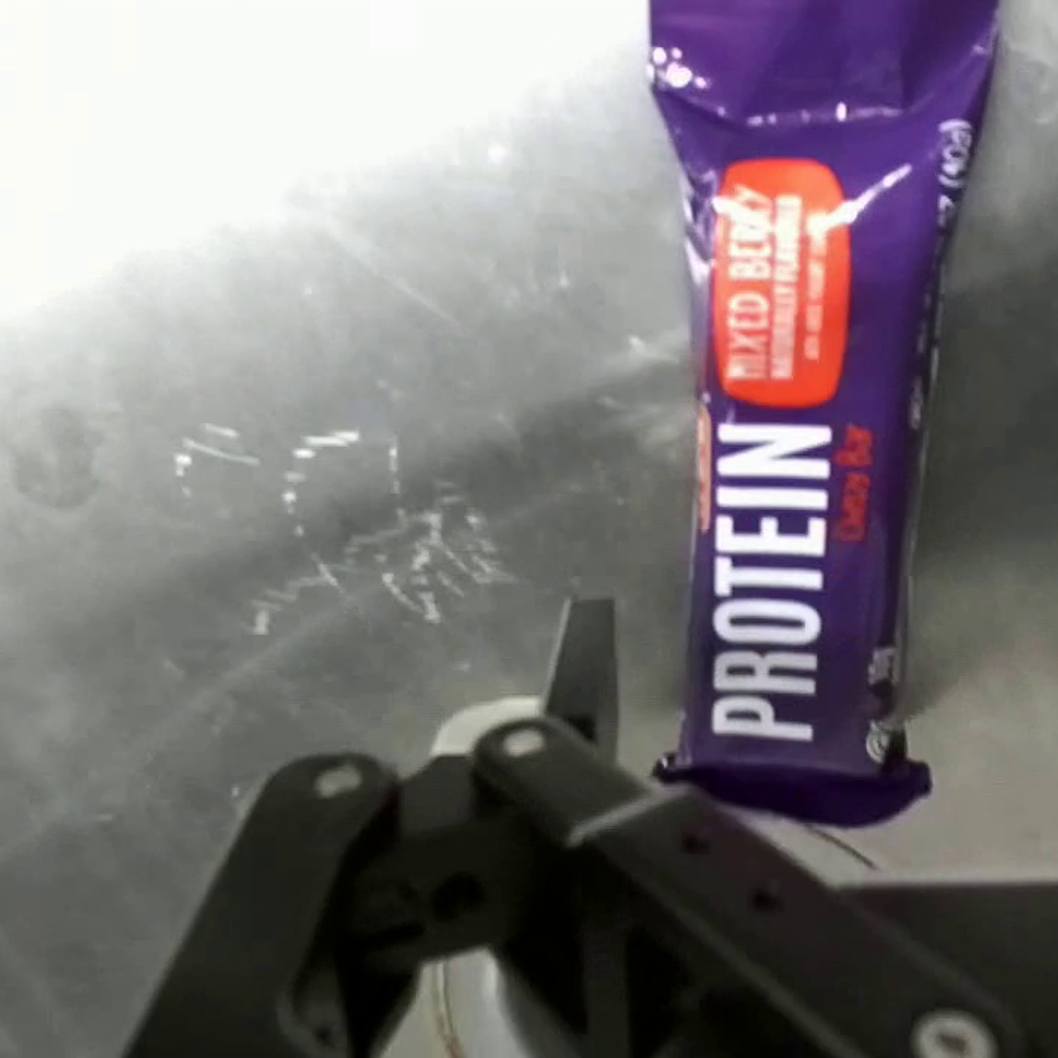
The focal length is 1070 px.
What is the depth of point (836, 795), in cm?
18.5
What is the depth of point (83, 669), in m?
0.215
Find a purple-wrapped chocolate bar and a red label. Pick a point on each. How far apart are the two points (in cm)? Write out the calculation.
Purple-wrapped chocolate bar: at (816, 90), depth ≈ 15.1 cm
Red label: at (783, 225), depth ≈ 15.5 cm
Offset across the image ≈ 1.8 cm
Depth offset = 15.5 - 15.1 = 0.4 cm
Total distance = √(offset across the image² + depth offset²) = √(1.8² + 0.4²) = 1.8 cm
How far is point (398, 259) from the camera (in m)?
0.180
